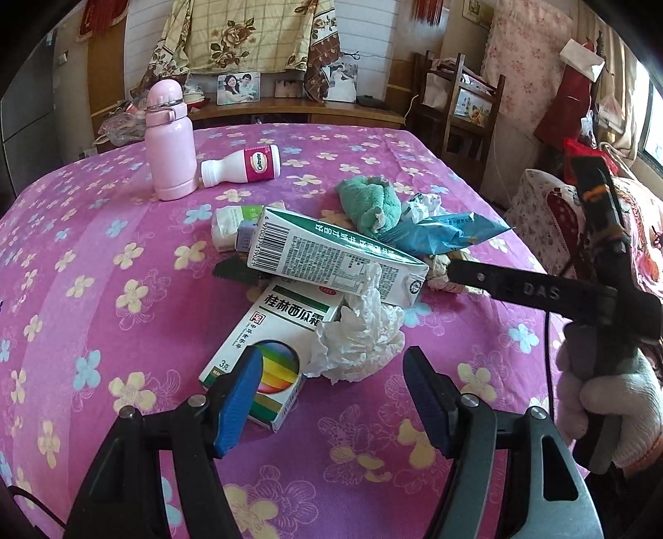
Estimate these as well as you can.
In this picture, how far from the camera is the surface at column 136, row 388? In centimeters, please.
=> Looks like 13.0 cm.
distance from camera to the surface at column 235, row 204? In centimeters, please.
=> Around 28.8 cm.
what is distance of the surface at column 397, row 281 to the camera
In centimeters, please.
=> 16.6 cm, roughly.
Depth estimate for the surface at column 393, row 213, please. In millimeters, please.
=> 253 mm.
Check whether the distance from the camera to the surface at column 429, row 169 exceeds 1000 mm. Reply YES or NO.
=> NO
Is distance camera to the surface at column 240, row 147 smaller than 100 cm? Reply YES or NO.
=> YES
